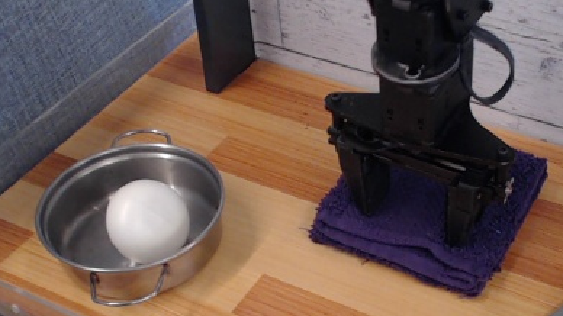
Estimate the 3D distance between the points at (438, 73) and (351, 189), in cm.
10.4
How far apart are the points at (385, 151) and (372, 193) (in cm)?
3.7
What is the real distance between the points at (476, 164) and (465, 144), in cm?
1.3
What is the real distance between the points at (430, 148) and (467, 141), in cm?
1.9
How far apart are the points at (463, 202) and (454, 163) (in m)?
0.022
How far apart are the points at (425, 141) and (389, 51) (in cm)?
5.0
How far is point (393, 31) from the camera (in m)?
0.381
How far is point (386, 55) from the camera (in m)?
0.394
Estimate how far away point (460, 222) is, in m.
0.446
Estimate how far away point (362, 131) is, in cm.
45.1
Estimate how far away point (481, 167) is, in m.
0.429
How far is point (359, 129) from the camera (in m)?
0.451
